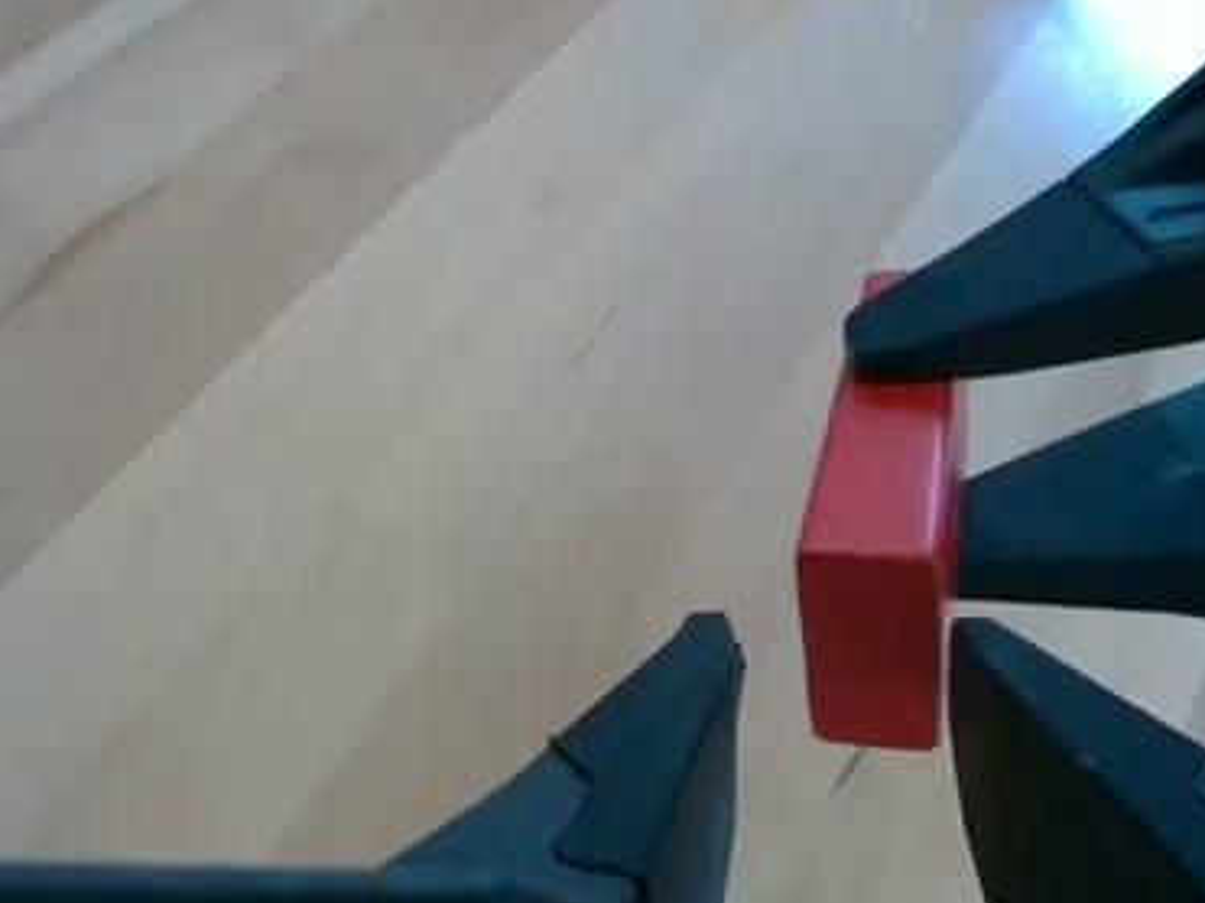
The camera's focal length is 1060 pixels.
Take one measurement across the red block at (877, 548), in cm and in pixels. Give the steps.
Physical span ~ 4.4 cm
Endpoints: (868, 744), (885, 384)
Apparent span = sqrt((885 - 868)**2 + (744 - 384)**2) = 360 px
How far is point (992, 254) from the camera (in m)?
0.137
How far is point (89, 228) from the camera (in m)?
0.287
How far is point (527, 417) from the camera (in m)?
0.343
